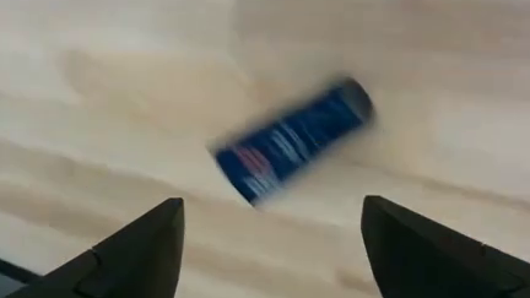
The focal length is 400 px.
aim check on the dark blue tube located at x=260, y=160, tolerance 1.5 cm No
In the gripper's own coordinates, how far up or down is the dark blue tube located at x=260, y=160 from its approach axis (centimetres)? Down 3.3 cm
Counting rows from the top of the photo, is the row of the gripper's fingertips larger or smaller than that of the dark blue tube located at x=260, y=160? Larger
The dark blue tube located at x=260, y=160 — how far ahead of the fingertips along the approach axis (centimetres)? Roughly 12.5 cm
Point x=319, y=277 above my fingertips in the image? No
